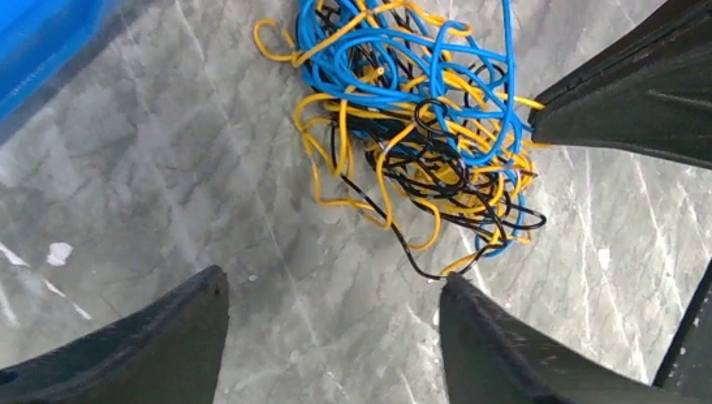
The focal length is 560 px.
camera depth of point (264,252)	19.7cm
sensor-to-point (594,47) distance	29.0cm
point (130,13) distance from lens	18.1cm
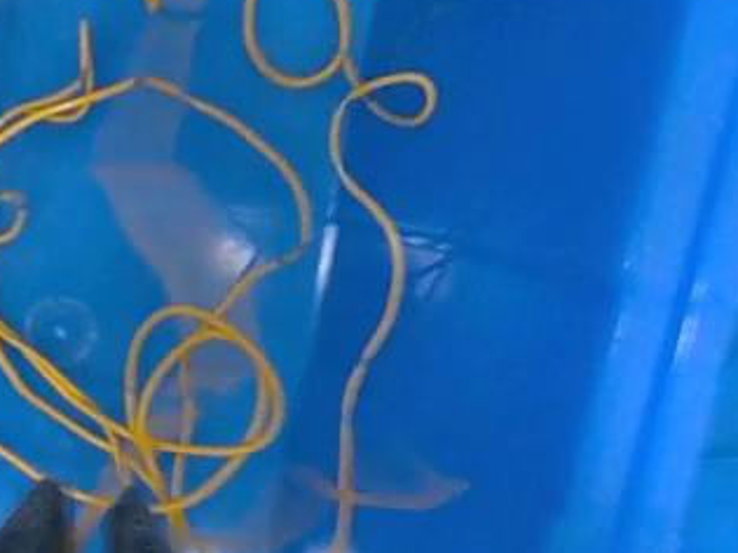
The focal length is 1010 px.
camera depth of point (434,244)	21.2cm
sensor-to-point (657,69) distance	16.2cm
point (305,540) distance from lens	24.1cm
